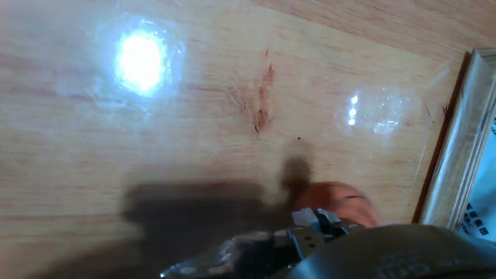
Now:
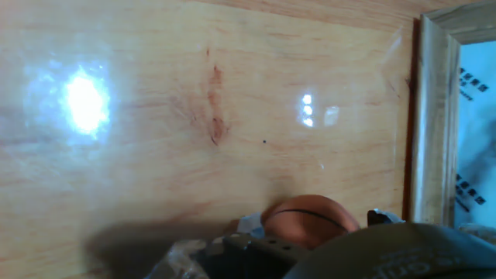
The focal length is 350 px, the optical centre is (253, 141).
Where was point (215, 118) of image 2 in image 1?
[261, 110]
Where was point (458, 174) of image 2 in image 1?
[469, 204]
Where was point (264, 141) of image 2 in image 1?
[299, 138]
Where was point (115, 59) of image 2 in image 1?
[191, 47]
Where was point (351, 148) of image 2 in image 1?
[376, 159]
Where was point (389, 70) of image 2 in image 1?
[429, 96]
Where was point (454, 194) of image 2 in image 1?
[461, 221]
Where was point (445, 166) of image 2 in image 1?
[459, 194]
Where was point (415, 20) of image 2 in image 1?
[467, 54]
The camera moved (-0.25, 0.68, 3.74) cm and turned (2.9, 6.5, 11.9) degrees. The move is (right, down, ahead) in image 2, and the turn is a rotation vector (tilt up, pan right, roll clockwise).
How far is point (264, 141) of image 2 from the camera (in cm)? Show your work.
Same point in image 1: (299, 138)
Lens distortion: small
With the camera's turn undone = (299, 138) rotated by (-2.9, -6.5, -11.9) degrees = (260, 150)
Disparity in y = 150 − 141 = 9 px, too small to triangulate
Estimated depth ≈ 23.5 cm
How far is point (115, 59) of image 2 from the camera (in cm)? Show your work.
Same point in image 1: (191, 47)
Lens distortion: small
With the camera's turn undone = (191, 47) rotated by (-2.9, -6.5, -11.9) degrees = (133, 82)
Disparity in y = 82 − 59 = 23 px
Pixels from centre = 82 − 141 = -59 px
Depth = (focal length × move down − pixels from centre × move ahead) / disparity = (350 × 0.68 − (-59) × 3.74) / 23 = (238 − (-220.66)) / 23 = 458.66 / 23 = 19.9 cm
